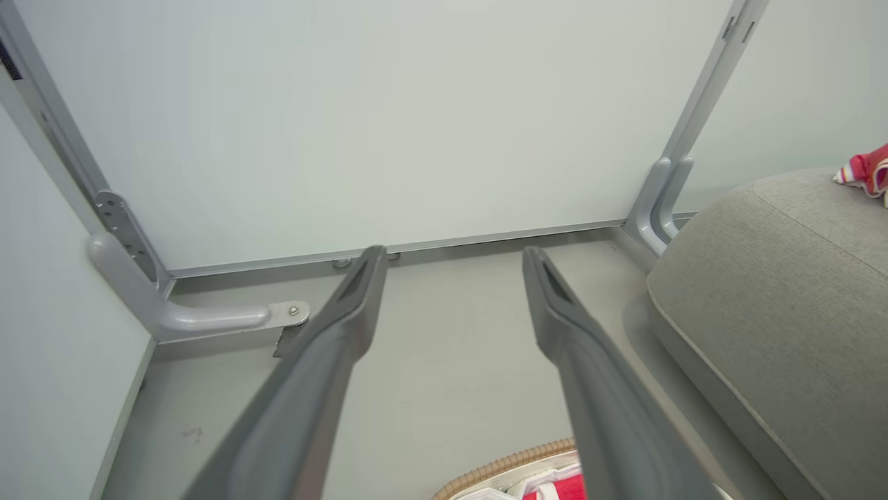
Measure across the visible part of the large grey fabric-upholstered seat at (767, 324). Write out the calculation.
Physical size ≈ 38.8 cm
Endpoints: (767, 178), (767, 472)
Size in the image = 472 - 178 = 294 px
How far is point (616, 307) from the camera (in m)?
0.676
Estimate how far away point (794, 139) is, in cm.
77.8
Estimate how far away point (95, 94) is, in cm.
37.0
